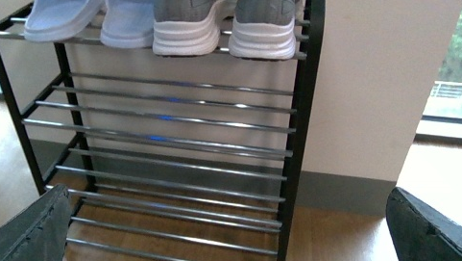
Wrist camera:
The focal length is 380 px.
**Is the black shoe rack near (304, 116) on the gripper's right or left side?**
right

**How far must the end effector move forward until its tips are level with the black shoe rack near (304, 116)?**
14.5 in

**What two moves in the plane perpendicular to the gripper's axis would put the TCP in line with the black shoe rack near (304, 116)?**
5.4 in to the right / 7.7 in down

